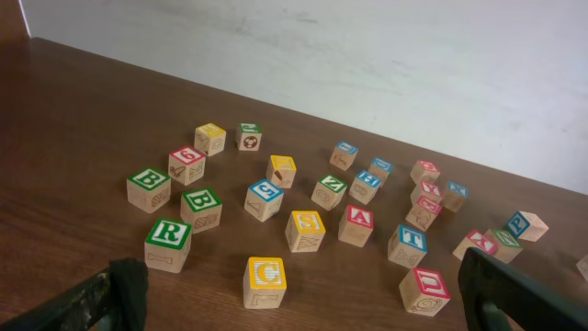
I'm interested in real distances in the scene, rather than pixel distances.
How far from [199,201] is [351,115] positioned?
0.401 m

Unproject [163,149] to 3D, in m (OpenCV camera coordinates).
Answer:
(-0.174, -0.022, 0.394)

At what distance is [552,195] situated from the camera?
0.602m

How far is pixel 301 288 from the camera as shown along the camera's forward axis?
10.89 inches

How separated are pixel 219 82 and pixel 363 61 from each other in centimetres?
28.2

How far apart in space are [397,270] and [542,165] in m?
0.519

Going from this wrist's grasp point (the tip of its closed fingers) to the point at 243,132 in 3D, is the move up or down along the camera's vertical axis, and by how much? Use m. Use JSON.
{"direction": "up", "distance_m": 0.081}

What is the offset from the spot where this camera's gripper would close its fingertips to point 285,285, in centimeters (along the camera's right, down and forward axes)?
(-0.6, 6.2, 14.4)

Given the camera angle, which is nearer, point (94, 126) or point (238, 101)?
point (94, 126)

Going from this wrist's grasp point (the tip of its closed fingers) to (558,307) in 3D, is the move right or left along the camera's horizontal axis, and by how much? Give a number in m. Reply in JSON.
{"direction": "right", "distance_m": 0.053}

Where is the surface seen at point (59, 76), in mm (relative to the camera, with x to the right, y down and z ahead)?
(-381, -145, 479)

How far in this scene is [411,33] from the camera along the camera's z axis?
0.514 metres

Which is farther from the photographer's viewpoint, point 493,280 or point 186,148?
point 186,148

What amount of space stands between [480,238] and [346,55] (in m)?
0.368

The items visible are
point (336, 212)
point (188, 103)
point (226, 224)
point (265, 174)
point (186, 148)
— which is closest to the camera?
point (226, 224)

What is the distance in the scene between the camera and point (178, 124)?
0.454 metres

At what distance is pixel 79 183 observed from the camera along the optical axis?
30.9 centimetres

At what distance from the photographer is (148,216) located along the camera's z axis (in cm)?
29.7

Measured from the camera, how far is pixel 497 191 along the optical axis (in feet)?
1.797

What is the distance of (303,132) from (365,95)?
0.488 feet

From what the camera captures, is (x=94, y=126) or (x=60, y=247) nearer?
(x=60, y=247)

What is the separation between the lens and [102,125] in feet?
1.321

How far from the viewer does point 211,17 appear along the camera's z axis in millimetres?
533

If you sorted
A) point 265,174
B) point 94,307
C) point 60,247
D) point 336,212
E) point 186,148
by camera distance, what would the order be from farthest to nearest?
point 265,174
point 336,212
point 186,148
point 60,247
point 94,307

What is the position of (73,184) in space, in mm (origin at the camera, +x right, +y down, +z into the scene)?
(-229, 19, 306)

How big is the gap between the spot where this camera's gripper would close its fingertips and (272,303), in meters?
0.174

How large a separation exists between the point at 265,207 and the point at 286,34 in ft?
1.164
